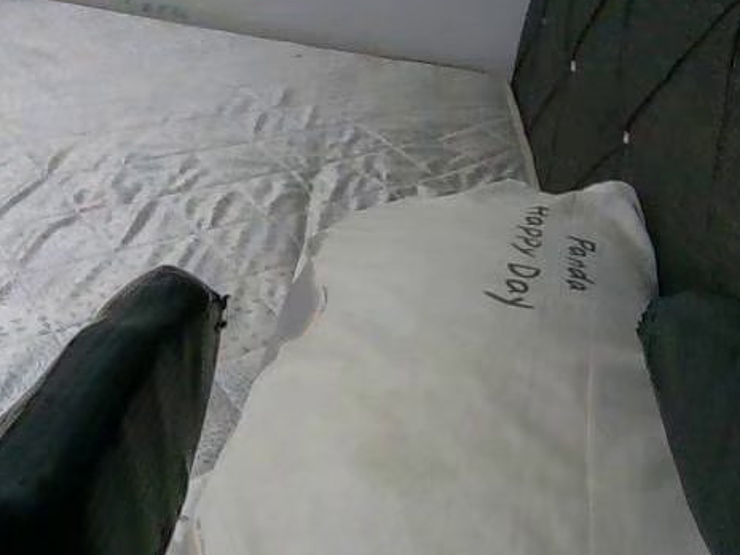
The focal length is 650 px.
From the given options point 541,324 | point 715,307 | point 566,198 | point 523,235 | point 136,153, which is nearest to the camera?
point 715,307

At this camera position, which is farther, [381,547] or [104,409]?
[381,547]

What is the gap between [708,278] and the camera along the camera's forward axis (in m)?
0.475

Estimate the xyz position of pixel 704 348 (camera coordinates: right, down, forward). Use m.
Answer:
(0.044, 0.009, 0.084)

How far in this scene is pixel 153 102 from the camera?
1027 millimetres

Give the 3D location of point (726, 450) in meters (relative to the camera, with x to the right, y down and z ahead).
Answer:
(0.044, 0.021, 0.080)

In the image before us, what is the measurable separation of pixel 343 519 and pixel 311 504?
0.017 metres

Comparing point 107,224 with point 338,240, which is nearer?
point 338,240

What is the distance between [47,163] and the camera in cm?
84.0

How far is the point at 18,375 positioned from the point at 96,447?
0.570 m

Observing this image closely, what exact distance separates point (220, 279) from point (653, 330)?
63.6 centimetres

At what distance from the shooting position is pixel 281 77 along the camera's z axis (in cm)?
118.3

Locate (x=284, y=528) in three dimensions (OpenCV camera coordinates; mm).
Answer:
(-40, 118, 306)

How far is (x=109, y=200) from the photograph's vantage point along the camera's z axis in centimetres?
79.3

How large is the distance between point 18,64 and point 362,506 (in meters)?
1.053

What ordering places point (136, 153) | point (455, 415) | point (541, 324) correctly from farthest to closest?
1. point (136, 153)
2. point (541, 324)
3. point (455, 415)

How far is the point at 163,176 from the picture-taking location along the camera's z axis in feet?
2.801

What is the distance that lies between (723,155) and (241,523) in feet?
1.386

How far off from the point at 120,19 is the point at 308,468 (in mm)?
1263

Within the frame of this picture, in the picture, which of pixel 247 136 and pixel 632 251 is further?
pixel 247 136

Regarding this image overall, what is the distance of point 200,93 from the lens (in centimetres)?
107.8

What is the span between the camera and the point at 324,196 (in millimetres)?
870

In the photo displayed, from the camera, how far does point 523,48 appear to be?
124.8cm
